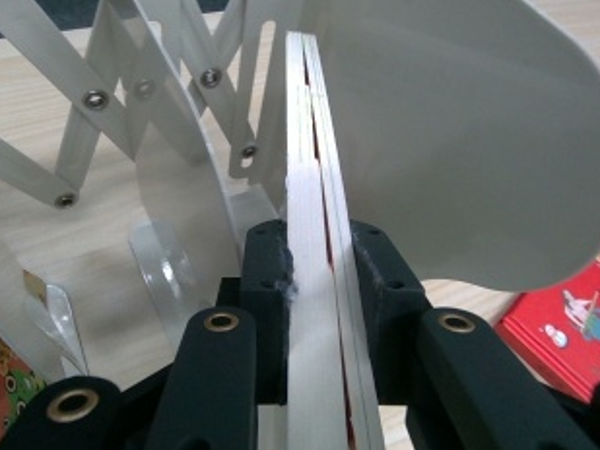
What's the range from the camera to the book at x=315, y=218?
[A] 10 centimetres [B] 5 centimetres [C] 44 centimetres [D] 21 centimetres
A
What's nearer the camera in this picture, the spot at x=459, y=146 or the spot at x=336, y=49?
[A] the spot at x=336, y=49 [B] the spot at x=459, y=146
B
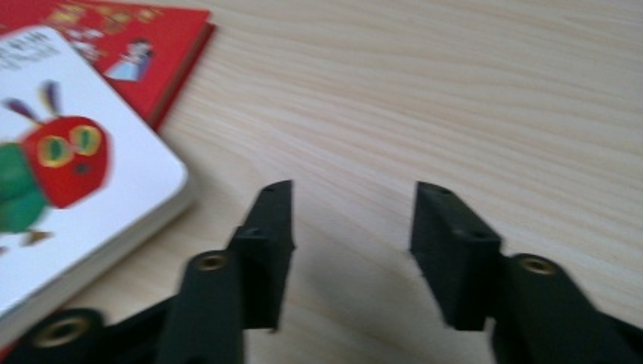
What's the range from the camera to the white caterpillar book at x=76, y=175?
[A] 11 centimetres [B] 4 centimetres [C] 7 centimetres
A
What's nearer the camera in this picture, the spot at x=205, y=67 or the spot at x=357, y=217?
[A] the spot at x=357, y=217 [B] the spot at x=205, y=67
A
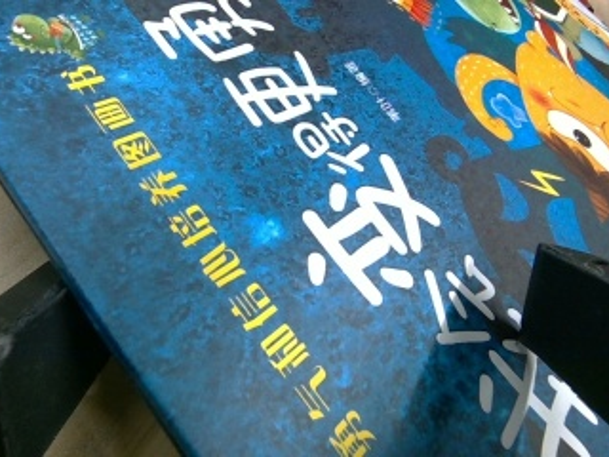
What's the range from the camera to the spot at x=402, y=406?
[A] 14 centimetres [B] 24 centimetres [C] 8 centimetres
C
What's nearer the camera in this picture, the spot at x=337, y=136 or the spot at x=134, y=383?
[A] the spot at x=337, y=136 [B] the spot at x=134, y=383
B
